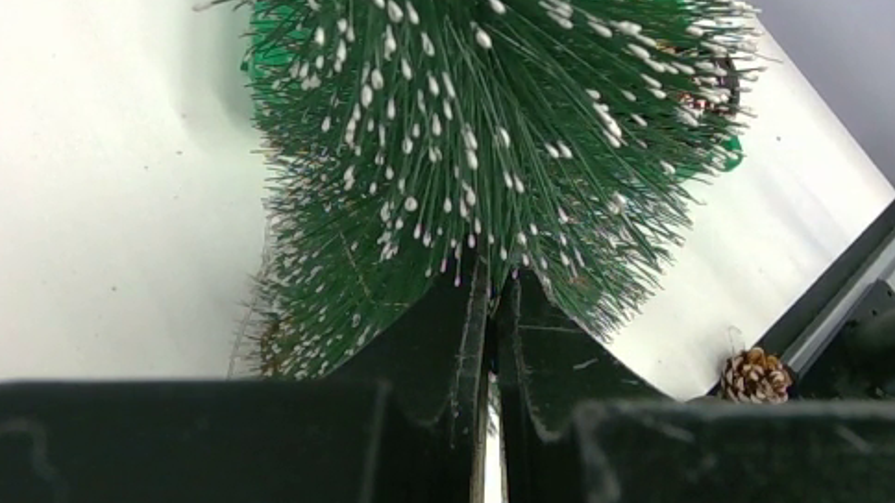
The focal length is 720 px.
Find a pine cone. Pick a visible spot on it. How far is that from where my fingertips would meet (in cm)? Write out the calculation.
Where the fingertips would meet: at (491, 259), depth: about 14.9 cm
Pine cone: at (755, 378), depth: about 50.1 cm
Ahead = object depth - fingertip depth = 50.1 - 14.9 = 35.2 cm
Right of the fingertips: about 18.6 cm
Down from the fingertips: about 12.9 cm
Distance = sqrt(ahead^2 + right^2 + down^2) = sqrt(35.2^2 + 18.6^2 + 12.9^2) = 41.8 cm
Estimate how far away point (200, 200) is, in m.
0.396
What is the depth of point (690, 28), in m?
0.132
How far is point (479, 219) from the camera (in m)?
0.141
